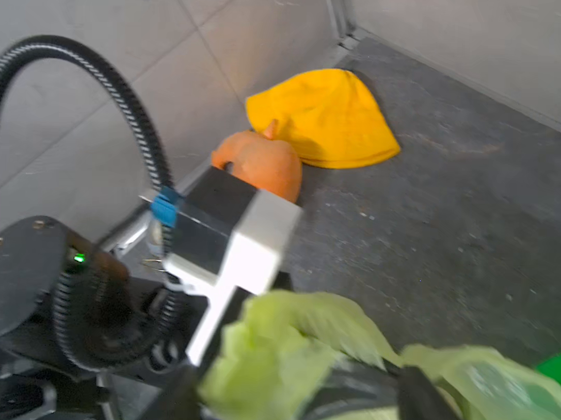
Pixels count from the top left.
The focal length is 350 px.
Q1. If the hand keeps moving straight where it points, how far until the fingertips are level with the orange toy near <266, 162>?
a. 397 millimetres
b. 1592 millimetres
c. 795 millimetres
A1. a

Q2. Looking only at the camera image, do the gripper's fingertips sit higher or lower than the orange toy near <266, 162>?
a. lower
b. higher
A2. a

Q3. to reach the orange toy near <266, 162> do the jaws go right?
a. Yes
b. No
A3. b

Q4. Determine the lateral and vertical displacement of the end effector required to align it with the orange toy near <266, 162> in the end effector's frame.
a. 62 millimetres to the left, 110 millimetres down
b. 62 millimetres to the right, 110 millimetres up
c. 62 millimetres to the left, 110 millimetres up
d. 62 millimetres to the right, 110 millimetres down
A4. a

